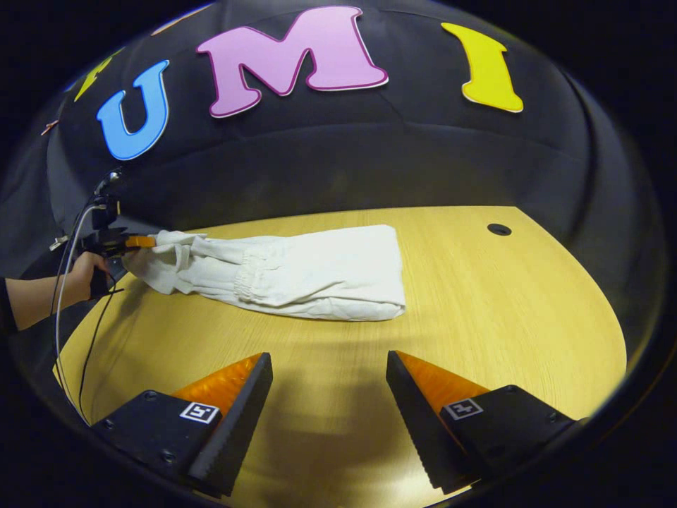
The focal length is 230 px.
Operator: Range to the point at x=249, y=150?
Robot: 0.413 metres
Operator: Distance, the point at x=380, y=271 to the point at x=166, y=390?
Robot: 0.360 metres
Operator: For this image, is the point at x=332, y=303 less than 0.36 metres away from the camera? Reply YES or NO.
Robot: YES
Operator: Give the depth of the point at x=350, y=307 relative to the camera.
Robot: 0.274 metres
